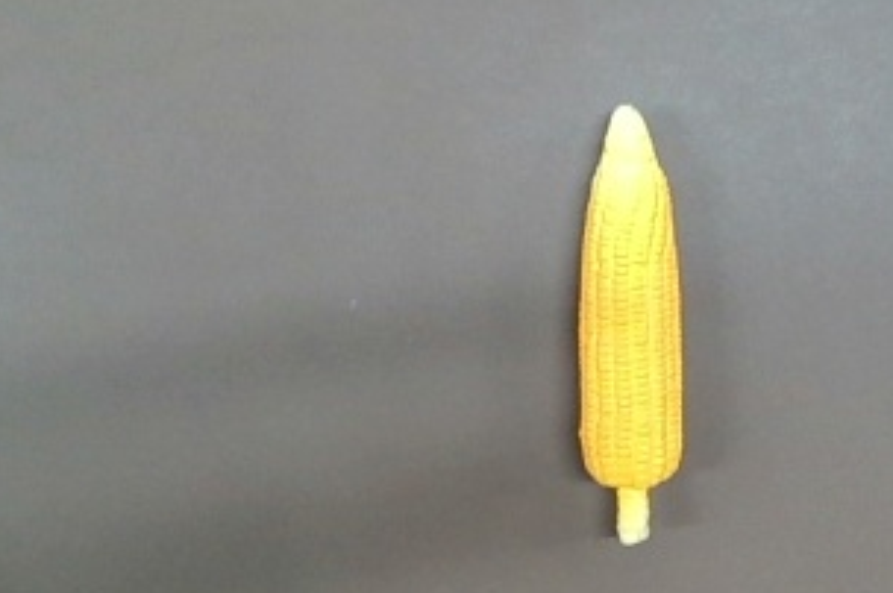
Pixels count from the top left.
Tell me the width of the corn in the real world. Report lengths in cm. 4.7 cm
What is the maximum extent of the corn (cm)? 20.7 cm
